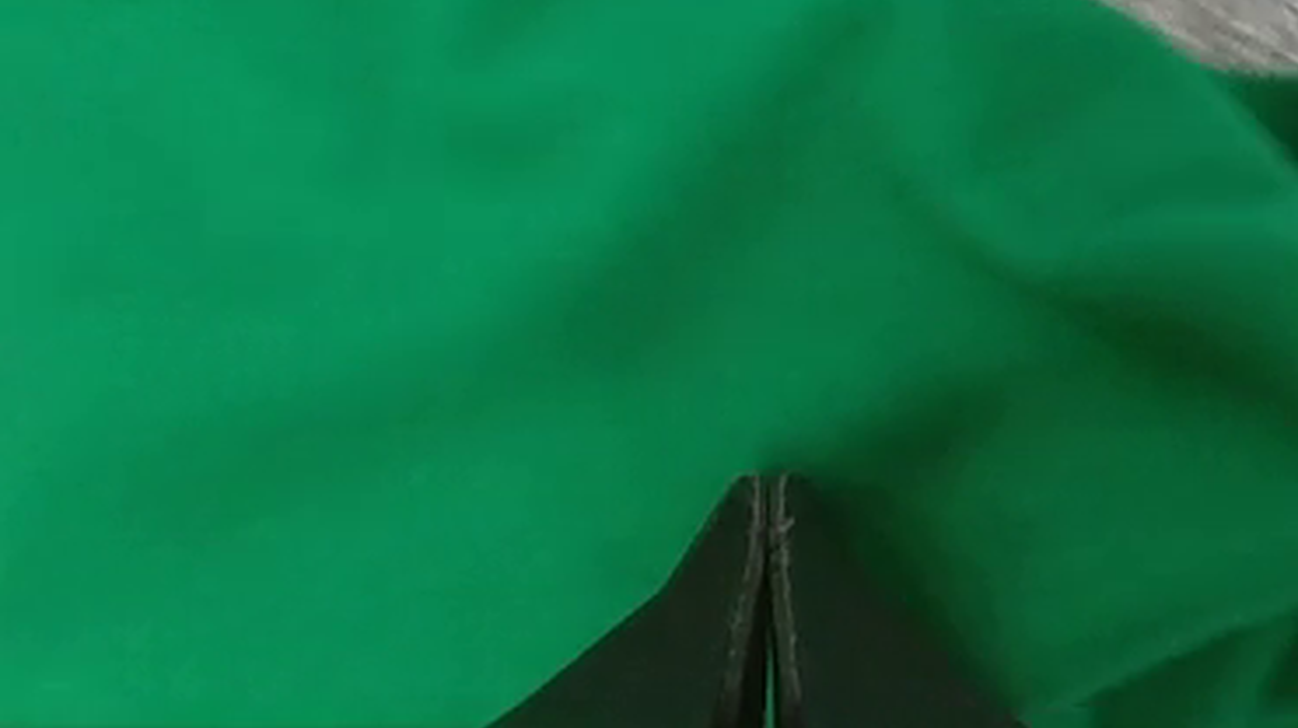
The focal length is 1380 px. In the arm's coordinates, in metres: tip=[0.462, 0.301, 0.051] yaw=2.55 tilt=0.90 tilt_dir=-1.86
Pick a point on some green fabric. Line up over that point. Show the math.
Green fabric: pixel (341, 138)
Where the gripper would land: (779, 503)
Offset right in the image ≈ -0.060 m
Offset up in the image ≈ 0.043 m
Image right, in the arm's axes = (cos(yaw), sin(yaw)) = (cos(2.55), sin(2.55)) = (-0.830, 0.558)
Image up, in the arm's axes = (-sin(yaw), cos(yaw)) = (-0.558, -0.830)
Move = offset right · image right + offset up · image up = -0.060 · (-0.830, 0.558) + 0.043 · (-0.558, -0.830) = (0.026, -0.069) m
Goal = tip + move = (0.462, 0.301) + (0.026, -0.069) = (0.488, 0.232) m
Length of the move = √(0.026² + (-0.069)²) = 0.074 m
Lined up before the move (within 0.02 m)? 0.074 ≥ 0.02, so no
